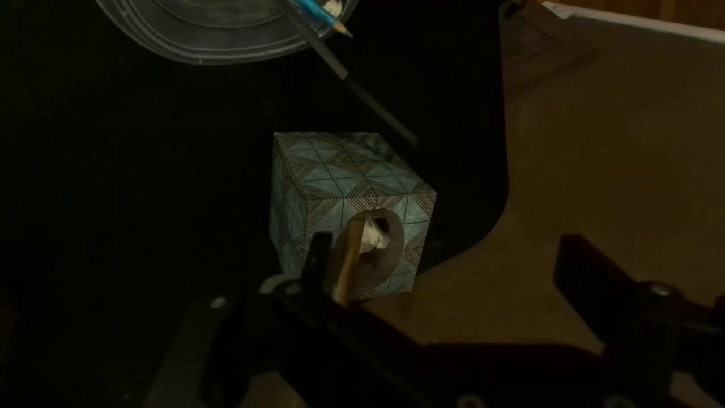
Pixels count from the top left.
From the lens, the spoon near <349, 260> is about 363 millimeters away.
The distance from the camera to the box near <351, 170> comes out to 354 millimeters.
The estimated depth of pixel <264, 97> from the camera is 382 millimeters.
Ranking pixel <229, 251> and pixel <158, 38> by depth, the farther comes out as pixel <229, 251>.
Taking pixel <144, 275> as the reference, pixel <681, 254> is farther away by 106 millimeters.
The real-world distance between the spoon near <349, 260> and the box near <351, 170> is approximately 79 millimeters.
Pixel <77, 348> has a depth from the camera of 443 millimeters.
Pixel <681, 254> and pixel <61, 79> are 692 millimeters apart.
